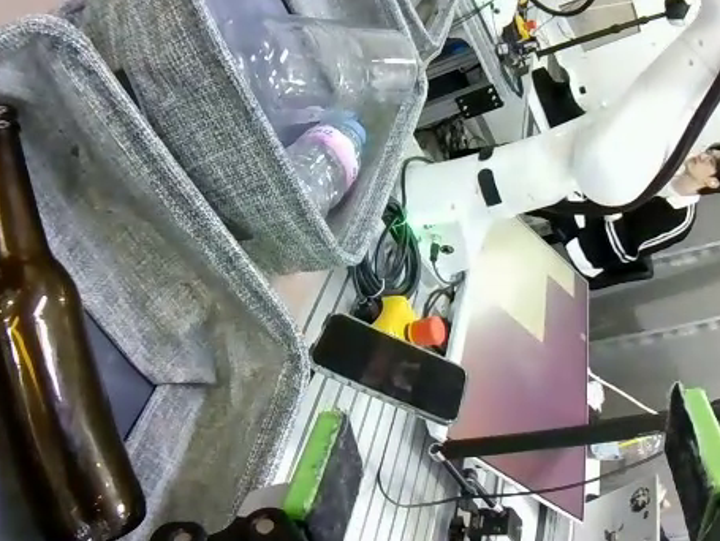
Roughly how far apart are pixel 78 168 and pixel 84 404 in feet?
0.397

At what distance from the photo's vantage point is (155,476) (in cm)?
27.8

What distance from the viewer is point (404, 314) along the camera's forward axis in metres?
0.748

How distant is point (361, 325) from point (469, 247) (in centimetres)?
37.4

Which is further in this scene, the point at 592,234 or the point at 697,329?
the point at 697,329

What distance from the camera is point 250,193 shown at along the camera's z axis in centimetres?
30.7

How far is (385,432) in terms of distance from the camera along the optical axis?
74.6cm

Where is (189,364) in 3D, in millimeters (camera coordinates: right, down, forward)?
(-95, 52, 306)

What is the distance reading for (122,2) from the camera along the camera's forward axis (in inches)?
10.09

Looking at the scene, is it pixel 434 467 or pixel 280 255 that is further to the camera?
pixel 434 467

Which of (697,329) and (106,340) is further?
(697,329)

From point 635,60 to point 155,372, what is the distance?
3.230 meters

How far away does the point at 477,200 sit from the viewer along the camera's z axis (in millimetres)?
843

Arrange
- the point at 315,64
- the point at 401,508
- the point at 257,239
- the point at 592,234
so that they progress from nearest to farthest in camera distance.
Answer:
the point at 257,239, the point at 315,64, the point at 401,508, the point at 592,234

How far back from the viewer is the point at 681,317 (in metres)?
2.904

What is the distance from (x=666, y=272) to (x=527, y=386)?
2.695 meters

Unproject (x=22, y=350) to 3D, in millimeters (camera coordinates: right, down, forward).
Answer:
(-138, 33, 206)

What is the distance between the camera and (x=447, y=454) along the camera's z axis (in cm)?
65.8

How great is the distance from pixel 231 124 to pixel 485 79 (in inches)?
69.78

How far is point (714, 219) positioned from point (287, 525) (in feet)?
12.564

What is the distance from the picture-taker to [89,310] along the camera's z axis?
0.904 feet

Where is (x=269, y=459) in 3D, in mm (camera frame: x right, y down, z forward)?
(-44, 90, 262)

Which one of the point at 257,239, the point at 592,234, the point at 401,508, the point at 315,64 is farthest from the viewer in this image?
the point at 592,234
